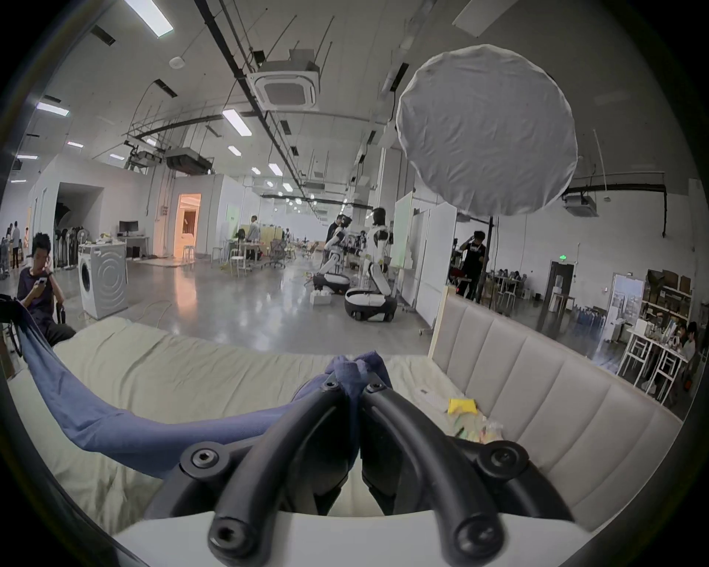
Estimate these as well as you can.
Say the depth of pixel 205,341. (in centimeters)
83

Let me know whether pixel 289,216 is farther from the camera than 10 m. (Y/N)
N

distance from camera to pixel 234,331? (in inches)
79

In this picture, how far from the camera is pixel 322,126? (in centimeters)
545

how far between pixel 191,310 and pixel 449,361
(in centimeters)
303

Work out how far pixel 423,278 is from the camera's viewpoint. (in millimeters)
3219

